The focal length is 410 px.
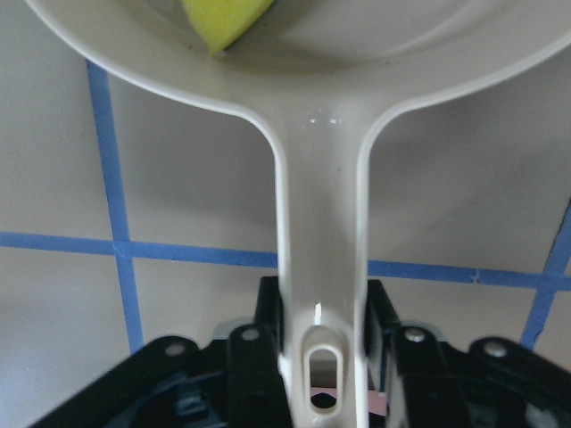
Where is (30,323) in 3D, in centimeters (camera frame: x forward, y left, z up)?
(25.2, 15.8, -6.8)

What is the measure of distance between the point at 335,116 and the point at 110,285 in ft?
0.557

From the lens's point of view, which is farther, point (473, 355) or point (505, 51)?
point (505, 51)

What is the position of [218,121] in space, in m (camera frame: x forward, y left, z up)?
(0.200, 0.035, 0.044)

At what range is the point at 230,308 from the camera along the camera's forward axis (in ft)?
0.777

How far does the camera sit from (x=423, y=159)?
200mm

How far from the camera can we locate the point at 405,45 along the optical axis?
171 mm

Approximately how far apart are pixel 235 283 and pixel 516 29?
6.84 inches

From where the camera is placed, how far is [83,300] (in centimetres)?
24.3

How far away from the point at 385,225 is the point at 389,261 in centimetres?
2.1

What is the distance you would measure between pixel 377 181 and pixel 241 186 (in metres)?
0.069

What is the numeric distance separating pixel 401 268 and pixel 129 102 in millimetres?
162

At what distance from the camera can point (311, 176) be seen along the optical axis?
14.5 centimetres

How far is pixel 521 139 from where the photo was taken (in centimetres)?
19.5

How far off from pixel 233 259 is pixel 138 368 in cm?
13.3

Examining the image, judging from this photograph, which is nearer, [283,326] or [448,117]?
[283,326]

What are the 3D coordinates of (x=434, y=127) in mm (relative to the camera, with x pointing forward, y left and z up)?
(194, -68, 40)

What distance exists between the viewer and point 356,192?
0.456 ft

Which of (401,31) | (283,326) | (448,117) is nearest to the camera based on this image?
(283,326)

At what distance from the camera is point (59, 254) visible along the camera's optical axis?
23.3 cm

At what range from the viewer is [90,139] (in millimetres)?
208

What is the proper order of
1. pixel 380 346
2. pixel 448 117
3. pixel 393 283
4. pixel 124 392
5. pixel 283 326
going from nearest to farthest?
pixel 124 392, pixel 380 346, pixel 283 326, pixel 448 117, pixel 393 283

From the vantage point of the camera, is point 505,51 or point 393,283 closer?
point 505,51
